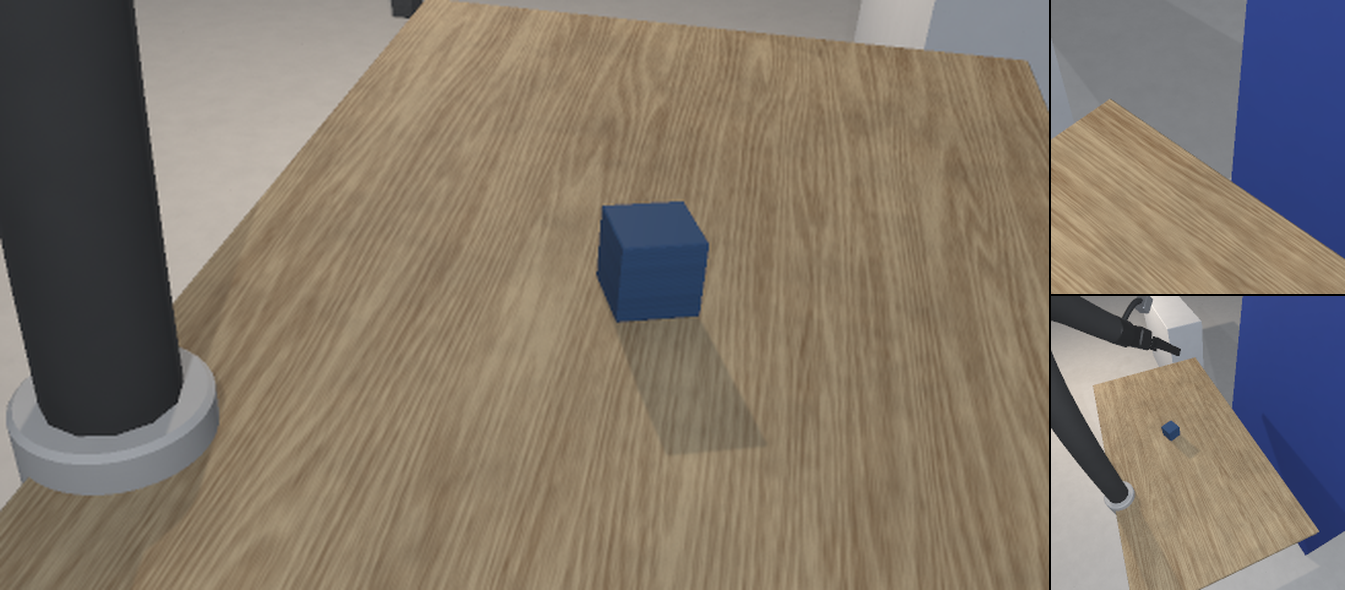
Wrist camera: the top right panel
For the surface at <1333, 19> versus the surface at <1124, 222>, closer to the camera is the surface at <1124, 222>.
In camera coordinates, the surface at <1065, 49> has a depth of 1.779 metres.
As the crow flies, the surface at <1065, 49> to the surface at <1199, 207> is 1.426 metres.
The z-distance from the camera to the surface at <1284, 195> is 0.903 metres.
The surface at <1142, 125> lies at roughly 0.535 metres from the camera.
